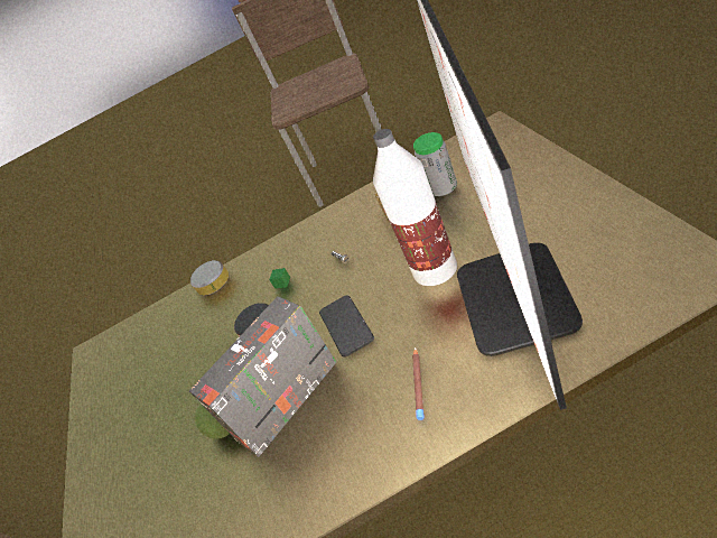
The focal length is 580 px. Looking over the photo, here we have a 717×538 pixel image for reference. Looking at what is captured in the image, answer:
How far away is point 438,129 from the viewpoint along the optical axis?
111.51 inches

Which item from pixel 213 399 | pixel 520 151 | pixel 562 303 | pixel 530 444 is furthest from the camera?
pixel 530 444

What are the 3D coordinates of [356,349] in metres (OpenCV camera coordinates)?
(-0.003, 0.144, 1.037)

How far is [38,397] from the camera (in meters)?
2.471

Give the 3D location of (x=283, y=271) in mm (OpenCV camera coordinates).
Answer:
(-160, 6, 1239)

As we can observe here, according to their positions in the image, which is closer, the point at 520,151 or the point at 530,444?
the point at 520,151

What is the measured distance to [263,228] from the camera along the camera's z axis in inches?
109.19

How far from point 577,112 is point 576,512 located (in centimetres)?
175.1

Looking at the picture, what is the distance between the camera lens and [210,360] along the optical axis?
1.167 metres

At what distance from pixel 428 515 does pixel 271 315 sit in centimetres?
85.5

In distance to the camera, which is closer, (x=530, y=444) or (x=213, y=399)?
(x=213, y=399)

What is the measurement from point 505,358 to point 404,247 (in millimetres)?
265

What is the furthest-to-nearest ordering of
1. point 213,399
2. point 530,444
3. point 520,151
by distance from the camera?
point 530,444 → point 520,151 → point 213,399

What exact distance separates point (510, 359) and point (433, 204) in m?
0.288

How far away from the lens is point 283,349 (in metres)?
0.936

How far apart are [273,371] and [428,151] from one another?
55.9 centimetres

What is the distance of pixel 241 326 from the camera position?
1.150 meters

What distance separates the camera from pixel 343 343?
1055 mm

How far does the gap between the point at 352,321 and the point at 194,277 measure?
0.451m

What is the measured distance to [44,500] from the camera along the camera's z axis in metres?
2.034

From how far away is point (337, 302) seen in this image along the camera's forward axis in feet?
3.738

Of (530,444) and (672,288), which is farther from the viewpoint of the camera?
(530,444)

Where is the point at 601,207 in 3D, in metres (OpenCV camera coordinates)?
(0.450, -0.113, 1.073)
